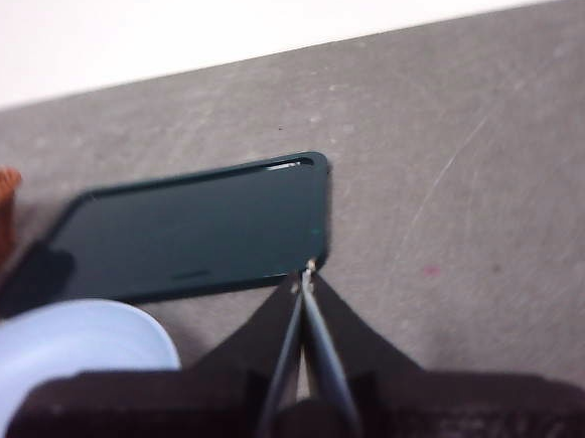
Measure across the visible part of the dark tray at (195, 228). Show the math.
Actual span ≈ 27.3 cm
Edges: (13, 268), (329, 211)
Span in pixels = √((329 − 13)² + (268 − 211)²) = 321 px
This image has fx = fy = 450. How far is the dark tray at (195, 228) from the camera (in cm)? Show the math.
Distance = focal length × actual span / span in pixels = 450 × 27.3 / 321 = 38.3 cm
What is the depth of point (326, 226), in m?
0.345
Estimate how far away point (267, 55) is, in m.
0.751
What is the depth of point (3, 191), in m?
0.376
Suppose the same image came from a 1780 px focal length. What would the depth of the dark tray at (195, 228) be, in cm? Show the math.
Distance = focal length × actual span / span in pixels = 1780 × 27.3 / 321 = 151.4 cm
